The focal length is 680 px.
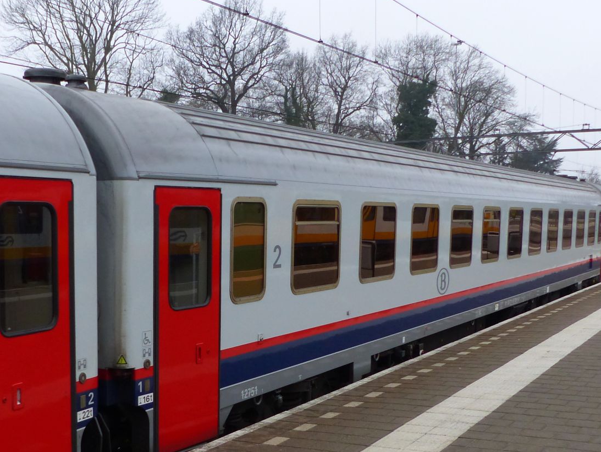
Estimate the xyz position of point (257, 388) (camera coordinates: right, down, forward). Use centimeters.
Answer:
(-39, 146, 613)

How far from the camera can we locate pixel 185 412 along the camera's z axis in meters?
5.25

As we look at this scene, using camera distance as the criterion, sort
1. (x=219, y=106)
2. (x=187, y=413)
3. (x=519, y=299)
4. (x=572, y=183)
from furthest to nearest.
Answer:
(x=219, y=106)
(x=572, y=183)
(x=519, y=299)
(x=187, y=413)

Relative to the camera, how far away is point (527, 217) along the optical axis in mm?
13674

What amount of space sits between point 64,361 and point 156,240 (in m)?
1.11

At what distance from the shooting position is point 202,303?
544 centimetres

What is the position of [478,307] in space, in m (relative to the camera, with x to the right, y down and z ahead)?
(3.03, 1.38, 11.59)

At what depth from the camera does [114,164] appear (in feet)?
15.9

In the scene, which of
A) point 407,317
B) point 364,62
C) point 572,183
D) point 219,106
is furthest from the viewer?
point 364,62

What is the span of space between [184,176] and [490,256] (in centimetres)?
792

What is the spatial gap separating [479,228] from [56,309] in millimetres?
8444

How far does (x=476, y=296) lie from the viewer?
11438 millimetres

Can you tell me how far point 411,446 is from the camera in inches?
211

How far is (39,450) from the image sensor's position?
4117mm

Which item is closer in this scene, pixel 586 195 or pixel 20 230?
pixel 20 230

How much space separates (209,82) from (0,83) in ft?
100

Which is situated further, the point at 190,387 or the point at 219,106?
the point at 219,106

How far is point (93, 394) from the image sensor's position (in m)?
4.58

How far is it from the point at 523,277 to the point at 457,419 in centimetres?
832

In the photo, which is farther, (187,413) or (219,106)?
(219,106)

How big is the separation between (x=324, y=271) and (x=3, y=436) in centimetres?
386

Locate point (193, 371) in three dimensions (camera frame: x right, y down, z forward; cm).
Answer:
(-83, 113, 531)

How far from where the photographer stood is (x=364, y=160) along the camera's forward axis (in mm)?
8217
